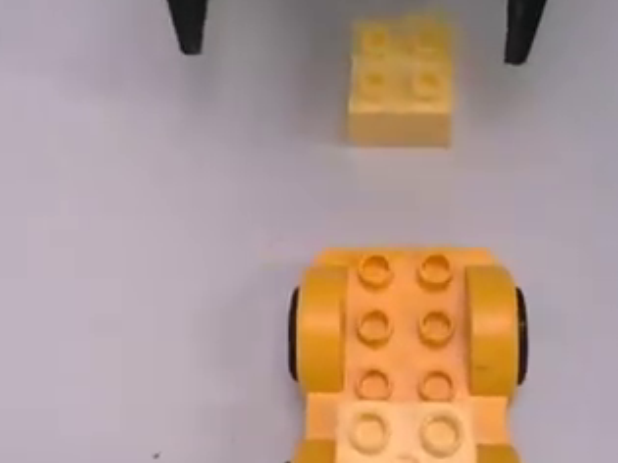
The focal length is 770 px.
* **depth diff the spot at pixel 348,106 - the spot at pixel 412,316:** 0.057m
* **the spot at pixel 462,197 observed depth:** 0.239m
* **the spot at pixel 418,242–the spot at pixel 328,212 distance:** 0.030m
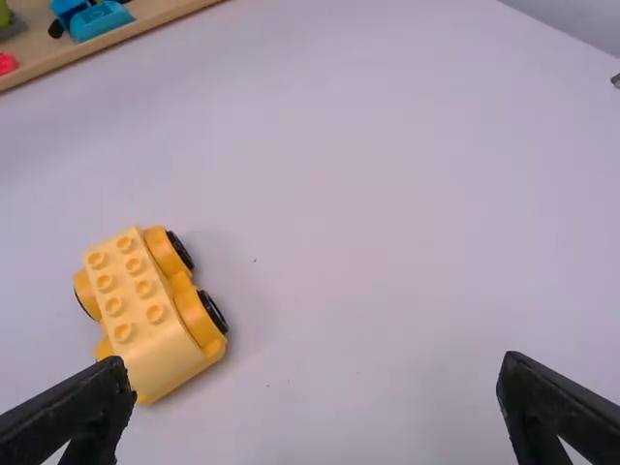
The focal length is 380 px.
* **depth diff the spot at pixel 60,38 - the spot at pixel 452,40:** 0.071m
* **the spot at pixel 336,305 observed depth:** 0.212m
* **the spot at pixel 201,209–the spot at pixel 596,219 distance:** 0.247m
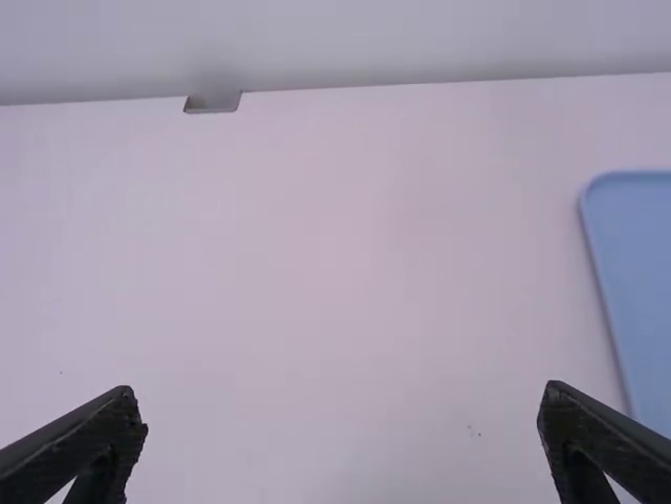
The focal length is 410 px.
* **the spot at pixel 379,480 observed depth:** 0.257m
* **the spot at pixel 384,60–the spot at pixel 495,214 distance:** 0.217m
